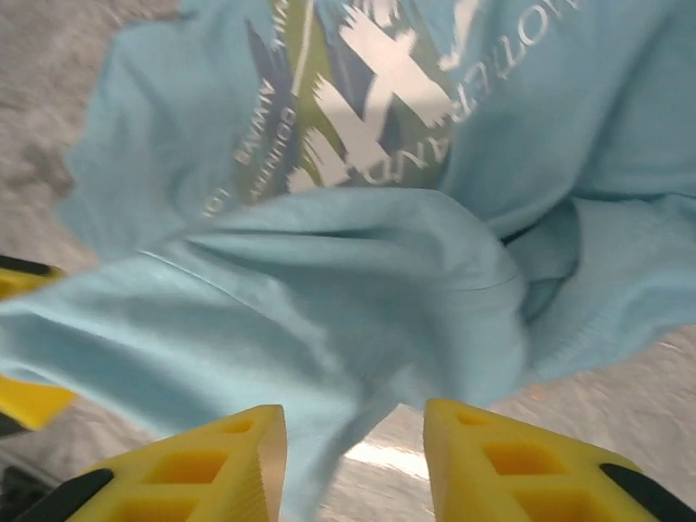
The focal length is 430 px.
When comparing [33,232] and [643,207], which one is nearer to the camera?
[643,207]

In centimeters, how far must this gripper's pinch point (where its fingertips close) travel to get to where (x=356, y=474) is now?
20.8

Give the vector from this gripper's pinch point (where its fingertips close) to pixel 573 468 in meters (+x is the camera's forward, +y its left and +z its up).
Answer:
(-0.031, -0.032, 0.005)

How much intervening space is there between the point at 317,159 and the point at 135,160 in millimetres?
211

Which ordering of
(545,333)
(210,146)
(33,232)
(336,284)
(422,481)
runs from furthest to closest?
1. (33,232)
2. (210,146)
3. (422,481)
4. (545,333)
5. (336,284)

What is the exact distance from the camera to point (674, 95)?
177 mm

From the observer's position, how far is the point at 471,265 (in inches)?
6.37

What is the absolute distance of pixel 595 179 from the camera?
0.20 m

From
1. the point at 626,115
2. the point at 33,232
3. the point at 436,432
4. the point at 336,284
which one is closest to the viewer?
the point at 436,432

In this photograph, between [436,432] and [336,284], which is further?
[336,284]

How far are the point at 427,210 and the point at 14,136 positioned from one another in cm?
64.0

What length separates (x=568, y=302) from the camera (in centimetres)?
21.5

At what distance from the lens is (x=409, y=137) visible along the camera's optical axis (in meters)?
0.25

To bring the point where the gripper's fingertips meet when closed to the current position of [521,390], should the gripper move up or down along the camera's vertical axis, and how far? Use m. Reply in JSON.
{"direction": "down", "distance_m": 0.034}

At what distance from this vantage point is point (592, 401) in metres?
0.21

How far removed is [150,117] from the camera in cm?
39.0

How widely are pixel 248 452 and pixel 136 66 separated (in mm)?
417

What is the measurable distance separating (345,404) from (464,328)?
6.0 centimetres

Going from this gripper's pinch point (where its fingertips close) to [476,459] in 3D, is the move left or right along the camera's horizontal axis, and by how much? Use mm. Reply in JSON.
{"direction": "right", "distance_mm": 19}

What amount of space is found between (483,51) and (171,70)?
0.945 feet

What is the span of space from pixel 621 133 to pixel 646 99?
0.01m

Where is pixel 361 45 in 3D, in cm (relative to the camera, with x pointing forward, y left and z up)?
(25.6, -0.7, 13.1)

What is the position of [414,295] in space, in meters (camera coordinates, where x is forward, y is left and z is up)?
(0.165, -0.025, -0.013)

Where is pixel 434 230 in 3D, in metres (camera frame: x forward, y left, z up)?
(0.158, -0.032, 0.012)

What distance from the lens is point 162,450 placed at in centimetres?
7.1

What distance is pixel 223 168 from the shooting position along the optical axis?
1.141ft
